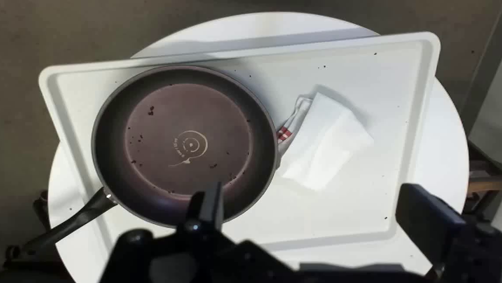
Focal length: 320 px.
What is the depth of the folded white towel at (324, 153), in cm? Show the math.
Actual span ≈ 18.3 cm
Opposite edges: (306, 188), (349, 109)
Apparent span = √((349 − 306)² + (188 − 109)²) = 90 px
Depth = focal length × actual span / apparent span = 320 × 18.3 / 90 = 65.1 cm
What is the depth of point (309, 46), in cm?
51.1
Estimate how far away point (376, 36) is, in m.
0.514
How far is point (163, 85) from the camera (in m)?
0.541
